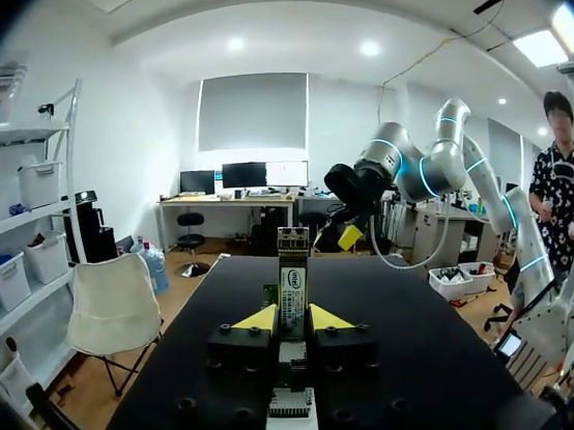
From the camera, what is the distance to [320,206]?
9.015ft

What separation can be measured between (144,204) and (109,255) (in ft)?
4.003

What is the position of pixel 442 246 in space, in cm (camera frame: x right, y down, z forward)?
(146.2, 27.6, 165.3)

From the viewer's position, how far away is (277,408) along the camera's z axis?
0.560ft

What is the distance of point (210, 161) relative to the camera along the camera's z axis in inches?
120.12

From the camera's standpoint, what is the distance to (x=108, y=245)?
3.968ft

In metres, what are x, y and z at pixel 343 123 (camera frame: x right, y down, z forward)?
(0.795, -1.308, 2.850)

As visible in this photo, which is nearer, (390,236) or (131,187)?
(131,187)

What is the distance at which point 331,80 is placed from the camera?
2716mm

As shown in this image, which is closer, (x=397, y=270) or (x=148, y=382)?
(x=148, y=382)

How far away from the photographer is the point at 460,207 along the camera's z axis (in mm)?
2213

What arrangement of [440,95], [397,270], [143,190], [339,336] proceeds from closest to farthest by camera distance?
[339,336] < [397,270] < [143,190] < [440,95]

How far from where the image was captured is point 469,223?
1809 millimetres

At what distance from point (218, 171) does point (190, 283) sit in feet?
5.670

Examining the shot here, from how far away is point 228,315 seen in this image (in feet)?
1.470

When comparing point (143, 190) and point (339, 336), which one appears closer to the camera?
point (339, 336)

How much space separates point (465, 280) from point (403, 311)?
1.761m

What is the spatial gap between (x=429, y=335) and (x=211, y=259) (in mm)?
2508

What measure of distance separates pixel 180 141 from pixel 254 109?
1263mm

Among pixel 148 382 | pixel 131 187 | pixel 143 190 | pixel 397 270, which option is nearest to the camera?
pixel 148 382

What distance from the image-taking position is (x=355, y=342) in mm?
68

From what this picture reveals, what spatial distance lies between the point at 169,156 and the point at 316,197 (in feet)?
7.080

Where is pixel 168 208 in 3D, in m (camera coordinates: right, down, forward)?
(-1.659, -0.101, 2.734)
